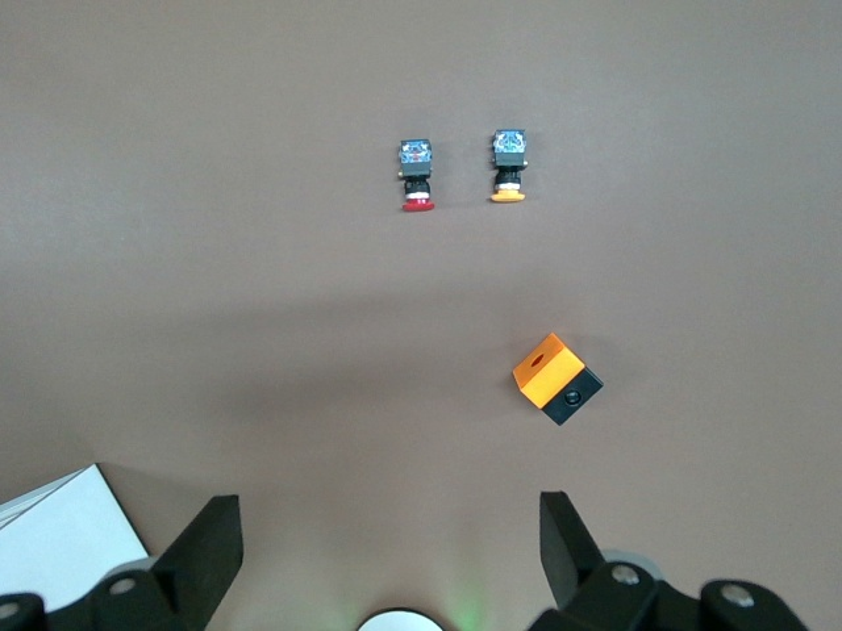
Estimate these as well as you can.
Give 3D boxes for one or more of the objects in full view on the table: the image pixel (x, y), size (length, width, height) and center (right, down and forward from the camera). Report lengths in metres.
1. orange and black block: [551, 376]; [0.073, 0.071, 0.074]; [0.159, 0.070, 0.612] m

